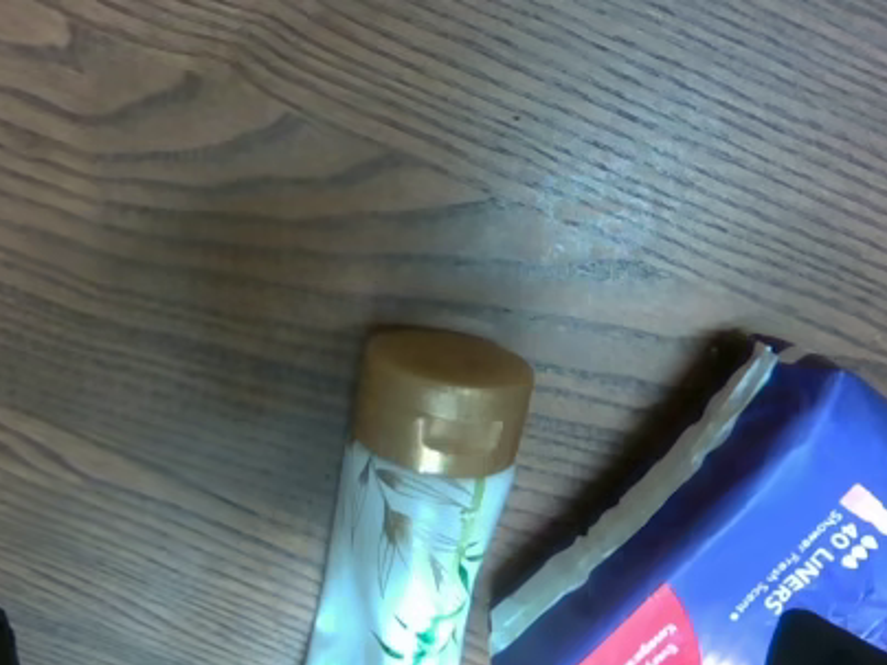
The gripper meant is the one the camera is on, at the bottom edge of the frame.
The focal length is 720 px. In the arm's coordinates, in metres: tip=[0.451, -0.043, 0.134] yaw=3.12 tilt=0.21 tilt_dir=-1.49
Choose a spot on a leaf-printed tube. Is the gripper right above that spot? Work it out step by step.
Leaf-printed tube: at (444, 382)
Going straight down, the gripper lands at: (384, 440)
Gap right in the image ~ 0.015 m
Gap up in the image ~ 0.016 m
Image right, in the arm's axes = (cos(yaw), sin(yaw)) = (cos(3.12), sin(3.12)) = (-1.000, 0.022)
Image up, in the arm's axes = (-sin(yaw), cos(yaw)) = (-0.022, -1.000)
Move = gap right * image right + gap up * image up = 0.015 * (-1.000, 0.022) + 0.016 * (-0.022, -1.000) = (-0.015, -0.016) m
Goal = tip + move = (0.451, -0.043) + (-0.015, -0.016) = (0.436, -0.059) m
Distance to move = sqrt((-0.015)**2 + (-0.016)**2) = 0.022 m
Lined up (within 0.02 m)? 0.022 >= 0.02, so no
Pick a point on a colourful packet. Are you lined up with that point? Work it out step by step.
Colourful packet: at (809, 508)
Going straight down, the gripper lands at: (384, 440)
Gap right in the image ~ 0.105 m
Gap up in the image ~ -0.013 m
Image right, in the arm's axes = (cos(yaw), sin(yaw)) = (cos(3.12), sin(3.12)) = (-1.000, 0.022)
Image up, in the arm's axes = (-sin(yaw), cos(yaw)) = (-0.022, -1.000)
Move = gap right * image right + gap up * image up = 0.105 * (-1.000, 0.022) + (-0.013) * (-0.022, -1.000) = (-0.105, 0.015) m
Goal = tip + move = (0.451, -0.043) + (-0.105, 0.015) = (0.346, -0.028) m
Distance to move = sqrt((-0.105)**2 + 0.015**2) = 0.106 m
Lined up (within 0.02 m)? 0.106 >= 0.02, so no
